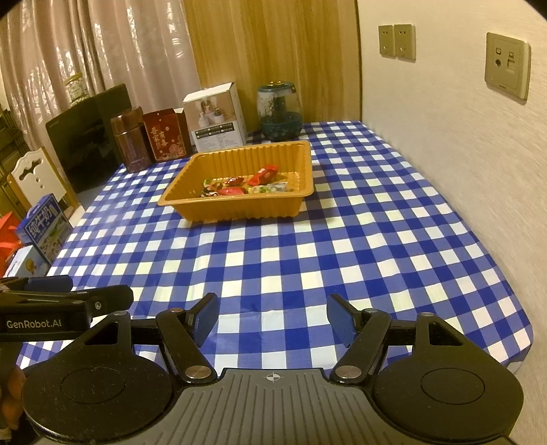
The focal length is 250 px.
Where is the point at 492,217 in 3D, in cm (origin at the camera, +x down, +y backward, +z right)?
(-3.0, -29.8, 35.5)

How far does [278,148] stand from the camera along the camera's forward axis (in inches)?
21.32

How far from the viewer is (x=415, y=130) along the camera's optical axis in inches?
19.14

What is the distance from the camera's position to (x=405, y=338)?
7.9 cm

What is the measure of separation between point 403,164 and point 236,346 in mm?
531

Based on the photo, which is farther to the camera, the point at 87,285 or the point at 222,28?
the point at 222,28

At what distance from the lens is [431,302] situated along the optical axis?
0.279 m

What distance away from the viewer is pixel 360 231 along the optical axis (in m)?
0.398

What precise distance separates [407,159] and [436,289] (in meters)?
0.394

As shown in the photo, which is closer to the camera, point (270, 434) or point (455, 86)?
point (270, 434)

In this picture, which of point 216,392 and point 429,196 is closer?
point 216,392

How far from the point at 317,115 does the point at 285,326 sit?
28.18 inches

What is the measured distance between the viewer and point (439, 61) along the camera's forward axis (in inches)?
12.48

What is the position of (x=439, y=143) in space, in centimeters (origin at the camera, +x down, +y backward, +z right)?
(-18.6, -41.0, 33.5)

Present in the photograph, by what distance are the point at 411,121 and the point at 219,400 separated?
2.078 feet

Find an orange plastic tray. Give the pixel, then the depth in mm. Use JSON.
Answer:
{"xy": [236, 207], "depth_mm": 436}

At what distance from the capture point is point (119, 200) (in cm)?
59.9

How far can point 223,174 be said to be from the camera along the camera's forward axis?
0.587 m
